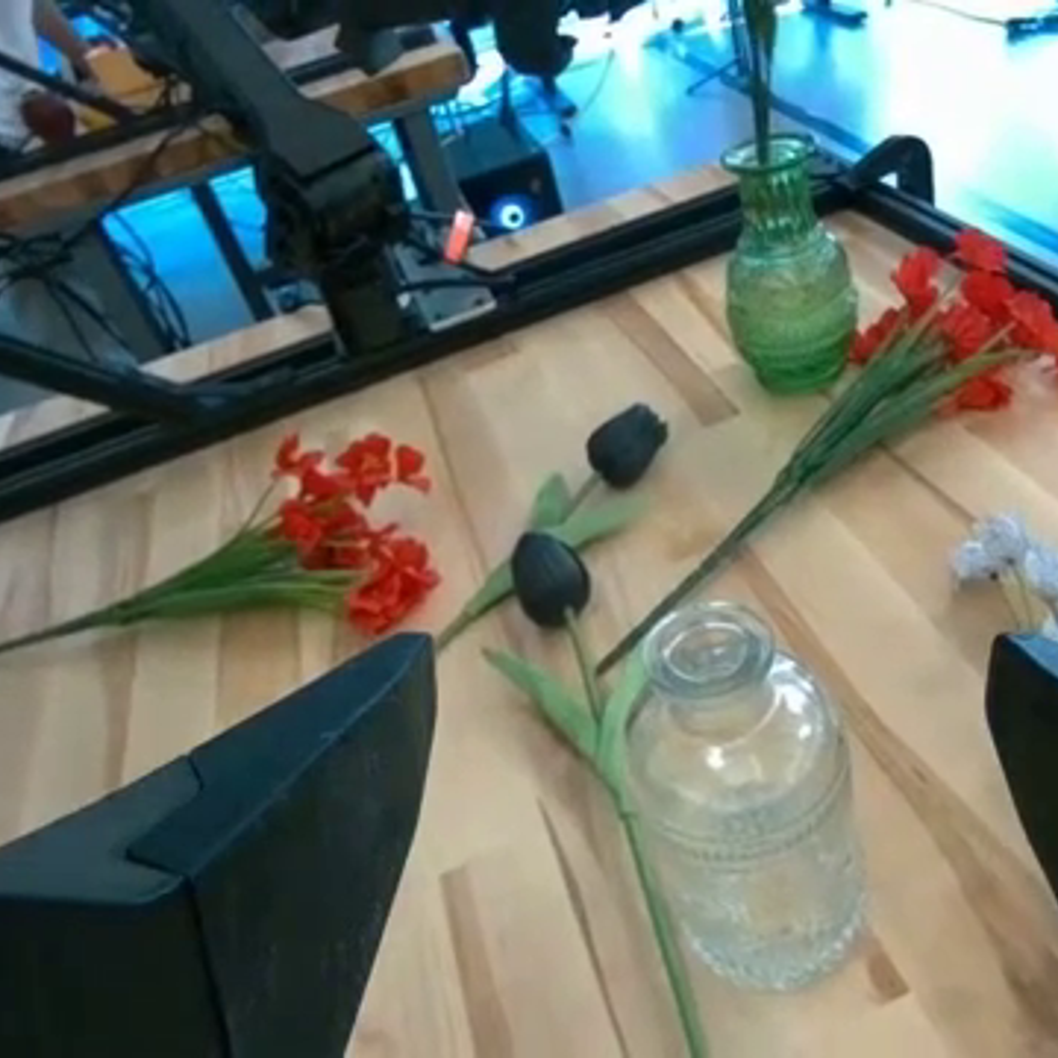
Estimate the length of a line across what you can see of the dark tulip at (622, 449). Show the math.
Actual span ≈ 4.4 cm
Edge pixels: (598, 474), (656, 416)
Span in the image = √((656 - 598)² + (474 - 416)²) = 82 px
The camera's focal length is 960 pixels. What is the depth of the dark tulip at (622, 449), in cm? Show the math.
Distance = focal length · actual span / span in the image = 960 · 4.4 / 82 = 51.5 cm
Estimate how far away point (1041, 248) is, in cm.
233.8
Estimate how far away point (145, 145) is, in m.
1.59
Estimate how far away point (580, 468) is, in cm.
53.8
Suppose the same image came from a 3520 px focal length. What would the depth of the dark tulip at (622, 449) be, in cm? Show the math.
Distance = focal length · actual span / span in the image = 3520 · 4.4 / 82 = 188.9 cm
